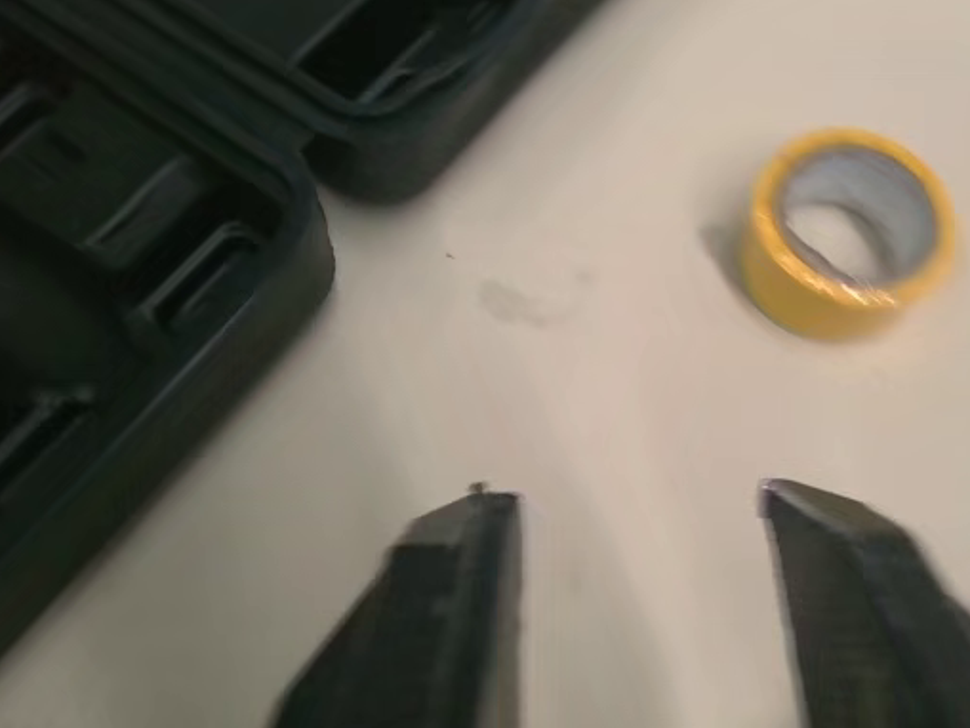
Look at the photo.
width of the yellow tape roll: 4.6cm
